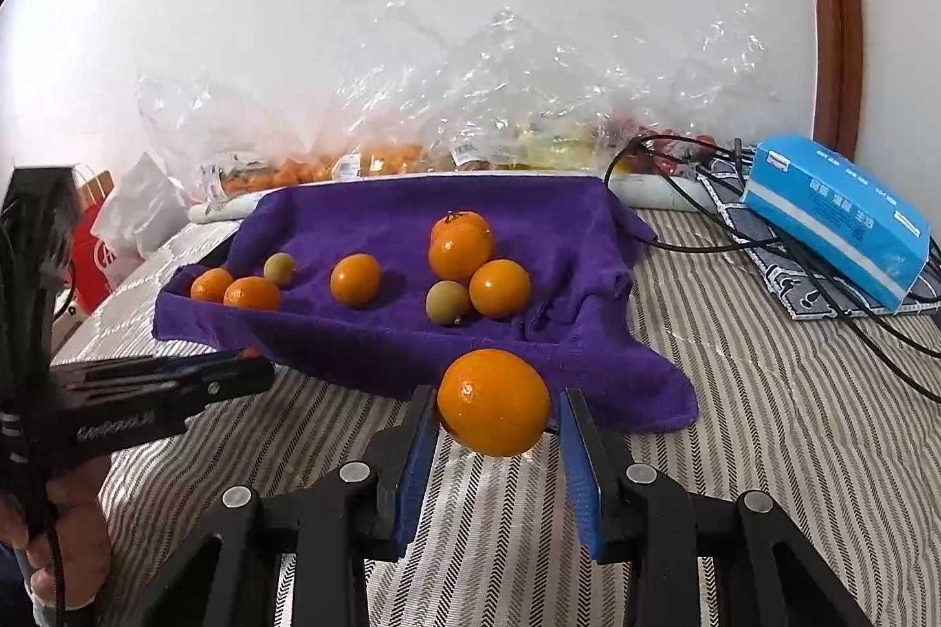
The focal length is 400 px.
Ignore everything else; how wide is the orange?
3.3 centimeters.
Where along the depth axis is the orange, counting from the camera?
10.5 centimeters.
